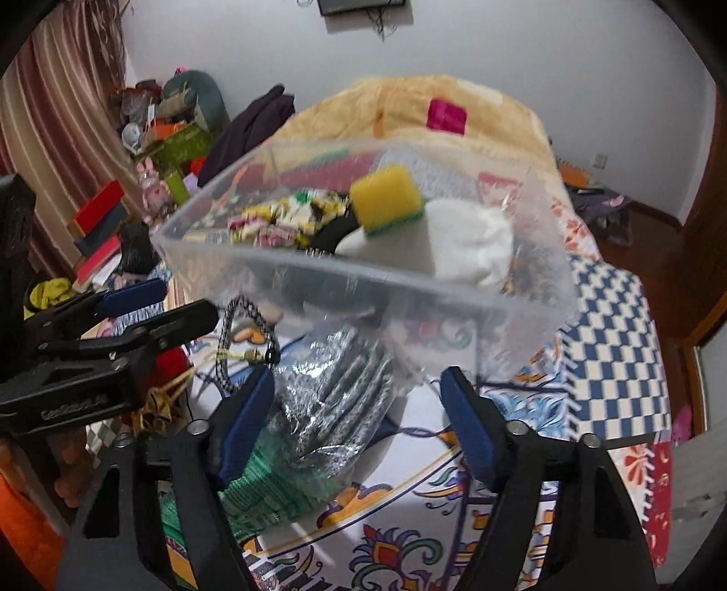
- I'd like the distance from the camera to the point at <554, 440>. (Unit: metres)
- 0.063 metres, roughly.
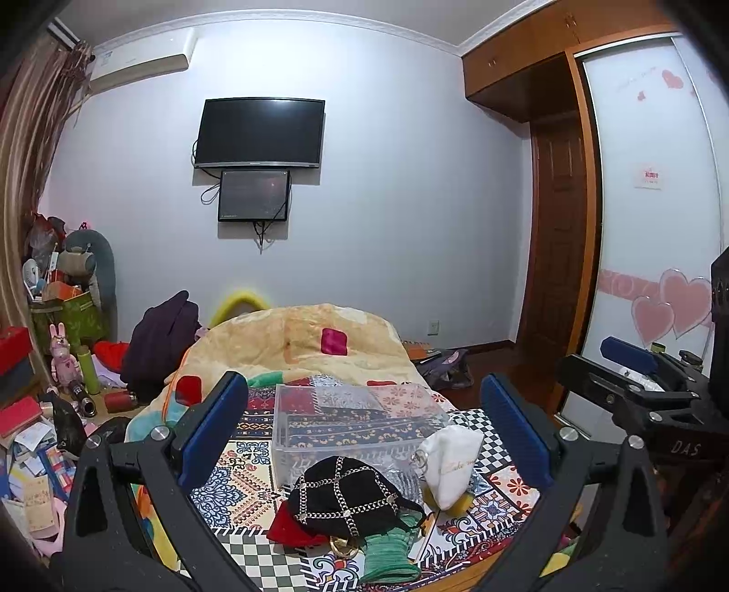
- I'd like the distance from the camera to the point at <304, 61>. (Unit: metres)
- 1.297 metres, roughly.
